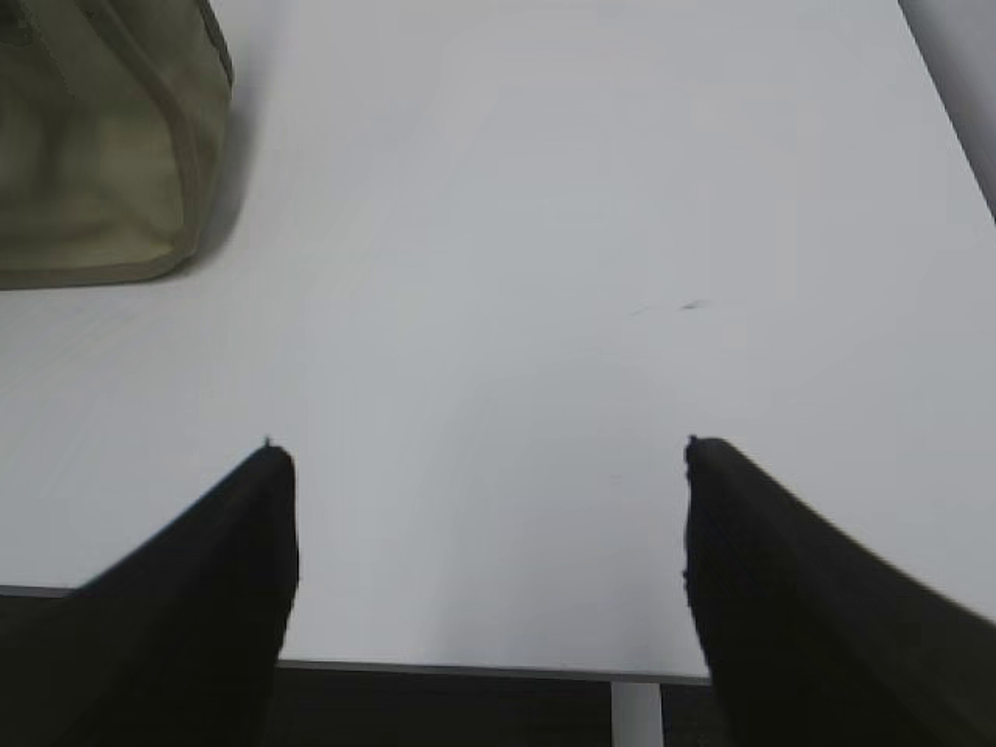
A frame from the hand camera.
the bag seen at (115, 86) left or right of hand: Left.
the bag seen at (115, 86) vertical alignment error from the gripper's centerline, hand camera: 3.5 cm up.
